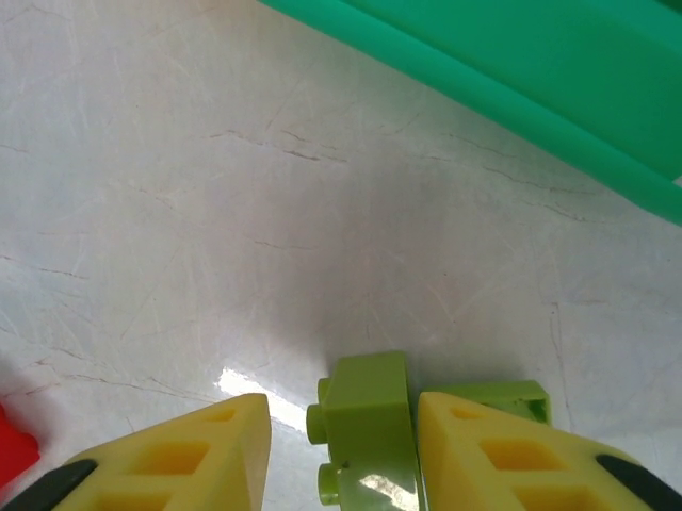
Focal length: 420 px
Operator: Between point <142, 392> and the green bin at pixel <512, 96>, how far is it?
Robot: The direct distance between the green bin at pixel <512, 96> and point <142, 392> works out to 0.133 m.
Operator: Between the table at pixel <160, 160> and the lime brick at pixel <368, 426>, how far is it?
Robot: The direct distance between the lime brick at pixel <368, 426> and the table at pixel <160, 160> works out to 0.094 m.
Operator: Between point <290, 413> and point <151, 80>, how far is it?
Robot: The direct distance between point <151, 80> and point <290, 413> works out to 0.107 m.
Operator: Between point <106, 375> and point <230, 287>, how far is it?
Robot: The direct distance between point <230, 287> and point <106, 375> works out to 0.053 m.
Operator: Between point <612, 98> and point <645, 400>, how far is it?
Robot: The direct distance between point <645, 400> and point <612, 98> works out to 0.089 m.
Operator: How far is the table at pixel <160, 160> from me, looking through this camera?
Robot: Seen from the camera, the table at pixel <160, 160> lies at a depth of 0.123 m.
